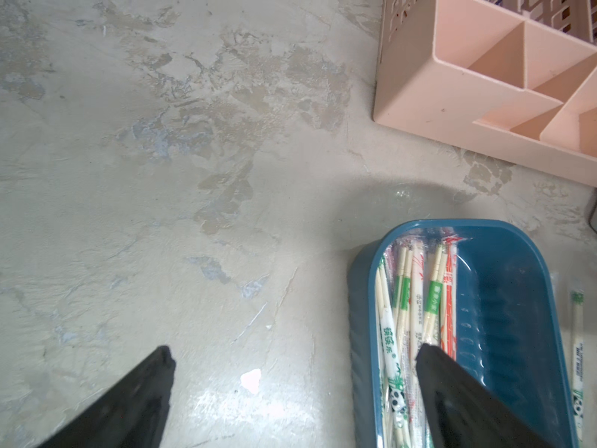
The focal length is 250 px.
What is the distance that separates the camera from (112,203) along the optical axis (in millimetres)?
212

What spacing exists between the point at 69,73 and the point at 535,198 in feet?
1.641

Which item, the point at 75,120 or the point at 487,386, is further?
the point at 487,386

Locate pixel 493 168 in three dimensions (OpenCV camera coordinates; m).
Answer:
(0.230, -0.062, 0.289)

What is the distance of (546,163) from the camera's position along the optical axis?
0.275 m

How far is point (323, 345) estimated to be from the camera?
0.228 metres

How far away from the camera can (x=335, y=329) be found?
0.232 meters

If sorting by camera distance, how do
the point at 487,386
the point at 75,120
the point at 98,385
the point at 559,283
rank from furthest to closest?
the point at 559,283 → the point at 487,386 → the point at 75,120 → the point at 98,385

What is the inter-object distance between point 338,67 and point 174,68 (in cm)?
16.5

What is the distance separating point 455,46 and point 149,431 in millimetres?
316

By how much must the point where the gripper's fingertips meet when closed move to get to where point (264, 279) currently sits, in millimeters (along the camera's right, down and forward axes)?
(-32, -2, 130)

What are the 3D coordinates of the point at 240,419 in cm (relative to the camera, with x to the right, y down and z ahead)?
(-4.7, 14.9, 20.8)

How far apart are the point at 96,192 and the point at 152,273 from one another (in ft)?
0.257

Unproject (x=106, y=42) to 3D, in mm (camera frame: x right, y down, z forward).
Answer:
(-175, -156, 229)

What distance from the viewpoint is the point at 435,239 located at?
0.227 m

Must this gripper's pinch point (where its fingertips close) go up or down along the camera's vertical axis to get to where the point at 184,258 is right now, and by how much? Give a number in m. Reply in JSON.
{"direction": "up", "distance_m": 0.021}

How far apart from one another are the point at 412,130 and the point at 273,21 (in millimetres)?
183

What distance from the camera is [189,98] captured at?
236 millimetres

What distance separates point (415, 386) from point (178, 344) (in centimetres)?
20.0

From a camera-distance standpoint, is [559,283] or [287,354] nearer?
[287,354]

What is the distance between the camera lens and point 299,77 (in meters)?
0.259

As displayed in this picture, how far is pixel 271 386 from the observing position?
0.708ft

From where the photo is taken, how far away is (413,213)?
0.262 metres

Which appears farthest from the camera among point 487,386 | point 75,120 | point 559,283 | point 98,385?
point 559,283

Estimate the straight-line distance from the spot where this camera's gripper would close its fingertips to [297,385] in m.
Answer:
0.148

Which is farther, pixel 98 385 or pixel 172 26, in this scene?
pixel 172 26

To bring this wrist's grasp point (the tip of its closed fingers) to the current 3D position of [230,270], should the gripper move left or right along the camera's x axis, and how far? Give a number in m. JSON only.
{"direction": "left", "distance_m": 0.062}
